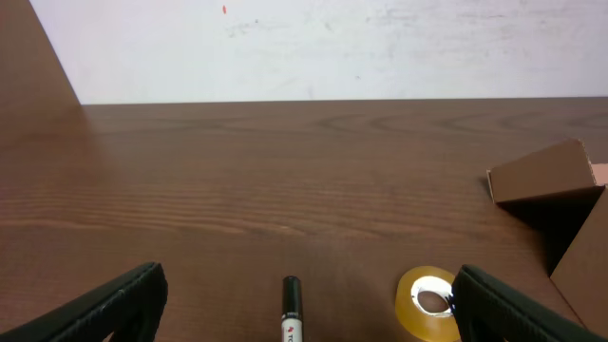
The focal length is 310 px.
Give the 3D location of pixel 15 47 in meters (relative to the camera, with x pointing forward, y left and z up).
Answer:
(0.542, 0.515, 0.220)

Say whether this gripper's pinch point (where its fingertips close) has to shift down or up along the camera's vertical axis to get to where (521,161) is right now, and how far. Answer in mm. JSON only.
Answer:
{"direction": "up", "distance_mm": 44}

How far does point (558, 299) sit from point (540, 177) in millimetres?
100

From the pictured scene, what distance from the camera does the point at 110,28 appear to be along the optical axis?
0.570m

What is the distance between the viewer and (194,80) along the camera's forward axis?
2.002 feet

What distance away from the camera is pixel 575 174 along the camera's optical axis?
0.227m

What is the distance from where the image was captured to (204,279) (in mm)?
280

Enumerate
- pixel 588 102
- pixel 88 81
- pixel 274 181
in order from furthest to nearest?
pixel 88 81 → pixel 588 102 → pixel 274 181

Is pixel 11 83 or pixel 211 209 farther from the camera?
pixel 11 83

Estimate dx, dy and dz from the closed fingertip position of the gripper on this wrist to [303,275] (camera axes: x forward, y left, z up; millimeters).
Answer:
(184, 2, -59)

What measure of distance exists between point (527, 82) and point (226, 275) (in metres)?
0.587

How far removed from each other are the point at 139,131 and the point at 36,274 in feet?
0.987

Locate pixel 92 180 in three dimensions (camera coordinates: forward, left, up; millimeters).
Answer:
(422, 295, -12)

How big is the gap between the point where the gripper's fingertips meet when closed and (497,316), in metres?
0.052

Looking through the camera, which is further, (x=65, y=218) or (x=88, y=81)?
(x=88, y=81)

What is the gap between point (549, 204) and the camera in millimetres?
319

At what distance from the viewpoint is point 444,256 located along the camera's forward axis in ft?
0.938

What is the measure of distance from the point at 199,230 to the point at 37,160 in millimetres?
349

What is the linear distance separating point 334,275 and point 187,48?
506mm

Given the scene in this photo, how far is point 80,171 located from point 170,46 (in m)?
0.280

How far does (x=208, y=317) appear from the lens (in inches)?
9.82

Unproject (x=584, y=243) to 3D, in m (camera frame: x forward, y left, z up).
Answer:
(0.223, -0.203, -0.052)

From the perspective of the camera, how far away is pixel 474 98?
567 millimetres

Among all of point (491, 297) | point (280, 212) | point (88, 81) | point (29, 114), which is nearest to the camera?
point (491, 297)

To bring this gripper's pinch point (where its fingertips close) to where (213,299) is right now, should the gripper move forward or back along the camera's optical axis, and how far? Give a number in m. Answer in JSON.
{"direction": "forward", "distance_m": 0.168}

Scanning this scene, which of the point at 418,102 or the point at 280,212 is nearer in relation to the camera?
the point at 280,212

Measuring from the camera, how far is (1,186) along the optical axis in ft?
1.391
